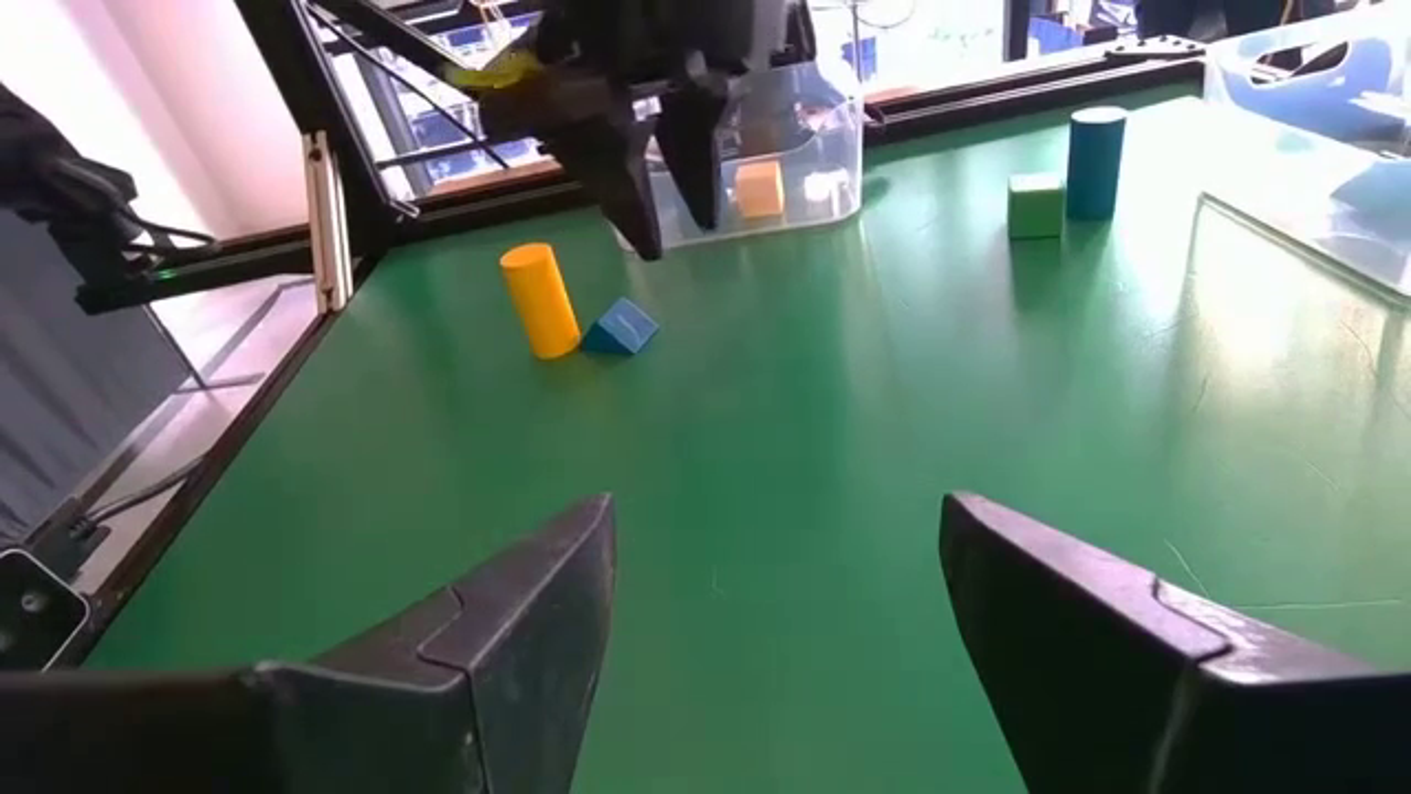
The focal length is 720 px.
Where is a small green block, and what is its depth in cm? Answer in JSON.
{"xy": [1037, 188], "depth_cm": 43.6}
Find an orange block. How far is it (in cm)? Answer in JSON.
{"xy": [757, 175], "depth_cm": 50.3}
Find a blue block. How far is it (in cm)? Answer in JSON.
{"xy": [620, 334], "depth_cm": 41.8}
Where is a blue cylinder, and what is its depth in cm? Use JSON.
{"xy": [1099, 122], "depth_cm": 43.1}
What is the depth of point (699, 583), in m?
0.274
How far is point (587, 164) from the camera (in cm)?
34.6
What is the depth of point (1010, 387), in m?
0.337
